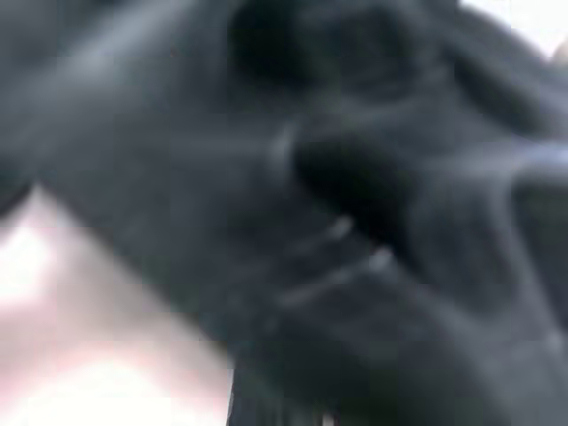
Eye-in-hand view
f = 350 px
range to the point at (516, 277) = 7.9 cm.
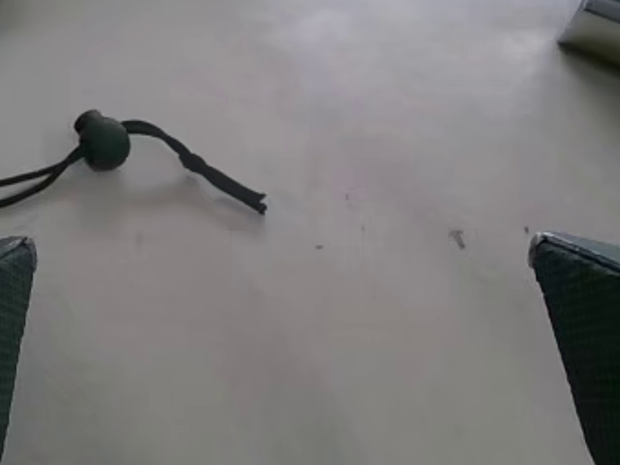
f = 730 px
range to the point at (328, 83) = 27.8 cm.
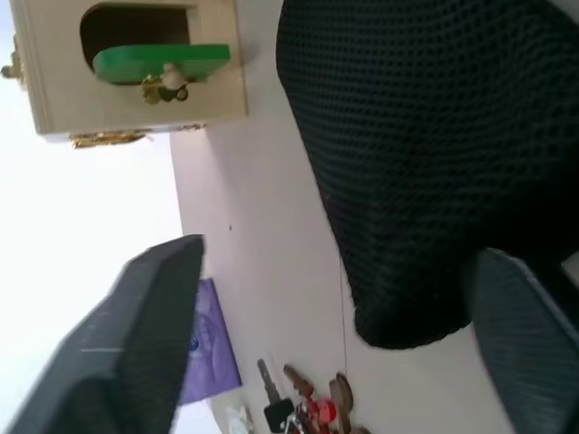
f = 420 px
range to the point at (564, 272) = 7.2 cm.
